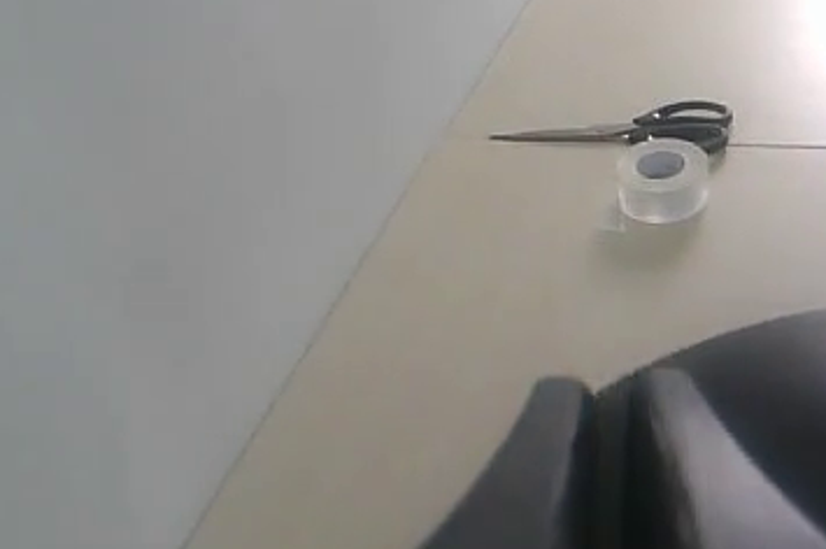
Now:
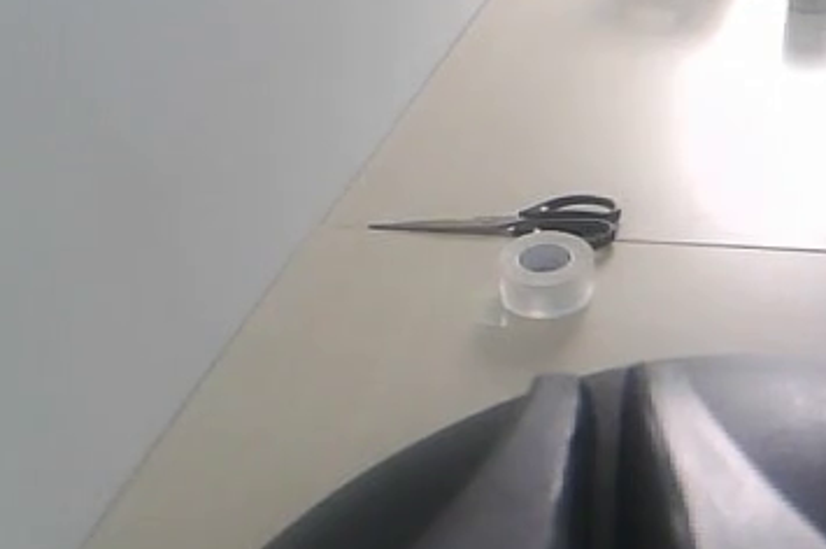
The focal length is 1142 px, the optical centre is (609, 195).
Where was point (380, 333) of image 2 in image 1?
[508, 239]
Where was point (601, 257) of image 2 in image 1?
[715, 161]
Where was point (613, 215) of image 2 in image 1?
[724, 120]
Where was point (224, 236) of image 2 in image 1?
[360, 151]
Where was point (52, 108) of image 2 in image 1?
[205, 39]
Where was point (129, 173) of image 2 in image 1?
[274, 96]
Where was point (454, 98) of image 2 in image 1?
[564, 6]
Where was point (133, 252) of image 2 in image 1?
[282, 170]
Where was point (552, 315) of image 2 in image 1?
[670, 220]
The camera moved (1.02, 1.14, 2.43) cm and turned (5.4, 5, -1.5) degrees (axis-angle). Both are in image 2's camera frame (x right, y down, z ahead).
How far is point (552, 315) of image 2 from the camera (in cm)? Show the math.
Same point in image 1: (670, 220)
Lens distortion: small
With the camera's turn undone = (670, 220) rotated by (-5.4, -5, 1.5) degrees = (568, 329)
Disparity in x = 568 - 552 = 16 px
Pixels from centre = 568 - 609 = -41 px
Depth = (focal length * move right - pixels from centre * move ahead) / disparity = (1142 * 1.02 - (-41) * 2.43) / 16 = (1164.84 - (-99.63)) / 16 = 1264.47 / 16 = 79.0 cm
